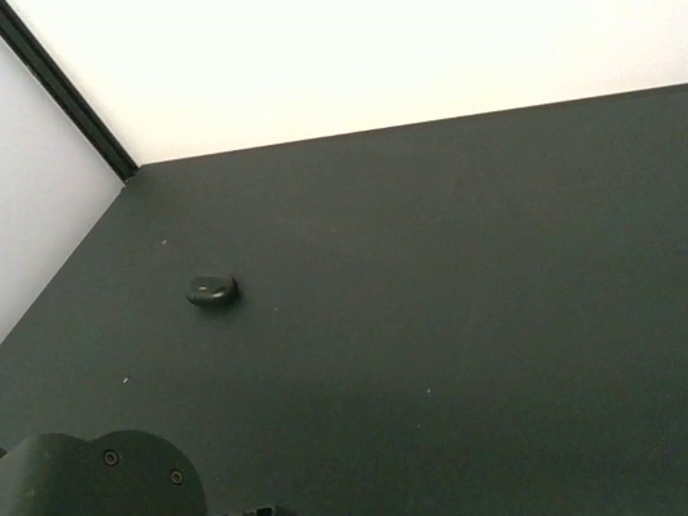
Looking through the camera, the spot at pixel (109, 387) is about 24.0 inches away.
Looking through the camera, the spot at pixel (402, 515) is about 15.4 inches away.
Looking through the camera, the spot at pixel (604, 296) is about 17.6 inches away.
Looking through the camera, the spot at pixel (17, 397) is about 26.0 inches away.
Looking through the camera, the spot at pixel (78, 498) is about 6.9 inches away.
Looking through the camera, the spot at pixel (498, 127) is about 25.8 inches away.
